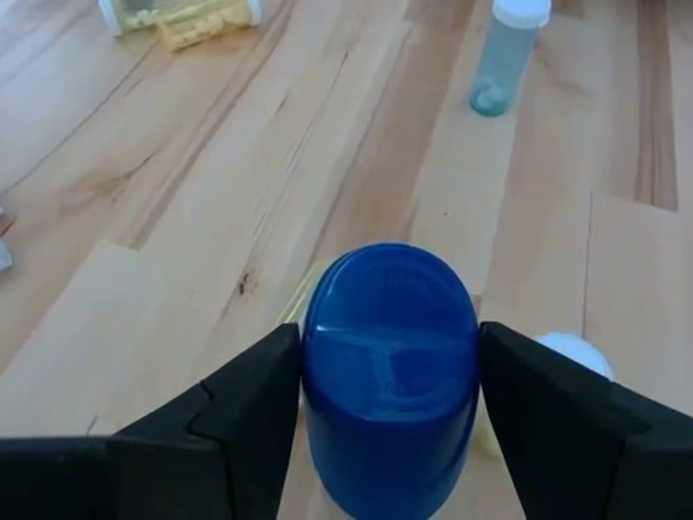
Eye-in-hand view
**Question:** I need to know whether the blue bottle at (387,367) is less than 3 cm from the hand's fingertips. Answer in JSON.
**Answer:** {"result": true}

